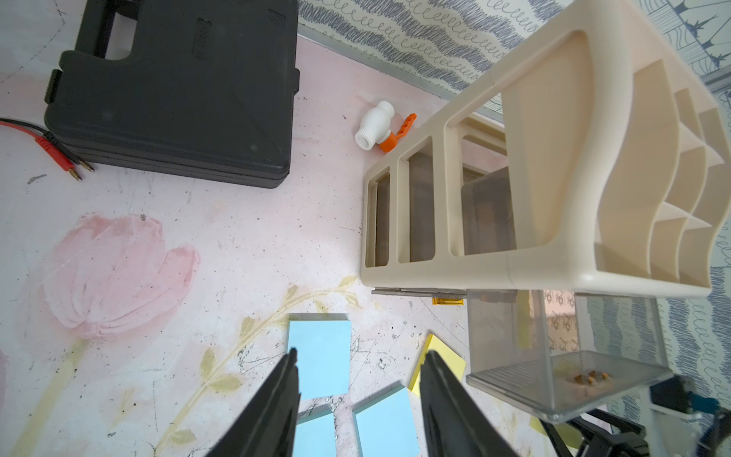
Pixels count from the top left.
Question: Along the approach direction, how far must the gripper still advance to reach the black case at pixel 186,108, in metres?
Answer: It's 0.190 metres.

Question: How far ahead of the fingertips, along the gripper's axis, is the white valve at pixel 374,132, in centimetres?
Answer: The white valve at pixel 374,132: 32.6 centimetres.

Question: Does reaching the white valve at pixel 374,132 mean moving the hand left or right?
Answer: Going by the photo, right.

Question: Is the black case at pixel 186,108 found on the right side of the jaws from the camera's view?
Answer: no

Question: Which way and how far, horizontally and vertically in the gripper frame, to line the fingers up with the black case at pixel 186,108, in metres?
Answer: Shift 0.159 metres to the left and 0.069 metres up.

